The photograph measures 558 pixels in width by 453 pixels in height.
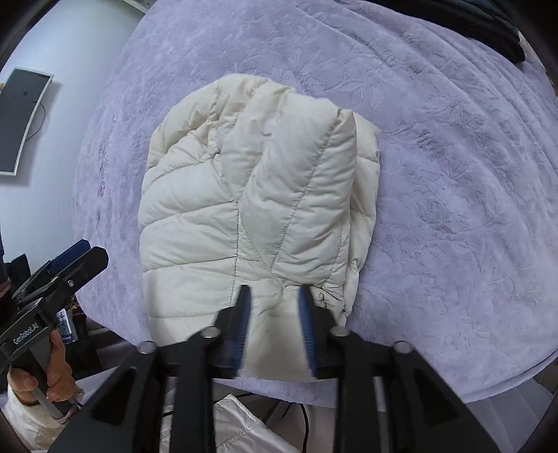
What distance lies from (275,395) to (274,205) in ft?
0.69

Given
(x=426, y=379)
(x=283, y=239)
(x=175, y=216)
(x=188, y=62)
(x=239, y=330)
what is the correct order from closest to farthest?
(x=426, y=379) < (x=239, y=330) < (x=283, y=239) < (x=175, y=216) < (x=188, y=62)

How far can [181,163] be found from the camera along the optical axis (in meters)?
0.18

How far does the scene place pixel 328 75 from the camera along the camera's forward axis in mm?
174

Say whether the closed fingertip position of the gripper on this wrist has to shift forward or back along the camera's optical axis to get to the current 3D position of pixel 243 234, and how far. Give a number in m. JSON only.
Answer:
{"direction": "forward", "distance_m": 0.029}

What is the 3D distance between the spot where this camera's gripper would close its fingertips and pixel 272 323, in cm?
2.6

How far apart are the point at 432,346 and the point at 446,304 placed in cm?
4.1

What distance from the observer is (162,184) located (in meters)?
0.18

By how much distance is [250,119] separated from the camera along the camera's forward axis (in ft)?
0.42

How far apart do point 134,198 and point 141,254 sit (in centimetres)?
15.4

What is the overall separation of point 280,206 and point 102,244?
40.8cm

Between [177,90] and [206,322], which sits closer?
[206,322]

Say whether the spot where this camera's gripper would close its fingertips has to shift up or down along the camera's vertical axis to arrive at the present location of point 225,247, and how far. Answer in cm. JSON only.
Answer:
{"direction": "up", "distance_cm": 2.9}

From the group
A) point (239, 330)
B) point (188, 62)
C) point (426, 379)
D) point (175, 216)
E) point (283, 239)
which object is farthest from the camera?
point (188, 62)

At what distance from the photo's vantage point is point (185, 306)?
159 millimetres

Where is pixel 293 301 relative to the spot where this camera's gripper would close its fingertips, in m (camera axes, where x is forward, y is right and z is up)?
(0.023, 0.014, -0.010)

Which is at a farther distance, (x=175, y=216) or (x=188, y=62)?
(x=188, y=62)

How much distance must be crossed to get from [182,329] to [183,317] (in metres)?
0.01

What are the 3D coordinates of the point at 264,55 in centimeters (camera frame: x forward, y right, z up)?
(20.5, -1.0, 23.9)

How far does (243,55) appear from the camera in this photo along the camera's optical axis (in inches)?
8.54

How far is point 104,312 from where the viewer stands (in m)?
0.34

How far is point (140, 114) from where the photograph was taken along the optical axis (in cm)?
29.9

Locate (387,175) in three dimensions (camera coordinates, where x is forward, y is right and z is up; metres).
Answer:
(0.155, 0.096, 0.053)

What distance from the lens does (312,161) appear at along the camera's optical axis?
11.7 centimetres

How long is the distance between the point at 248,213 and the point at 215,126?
86mm

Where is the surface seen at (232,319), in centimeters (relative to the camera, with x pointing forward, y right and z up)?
(8.8, -1.8, -3.6)

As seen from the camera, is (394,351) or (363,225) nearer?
(394,351)
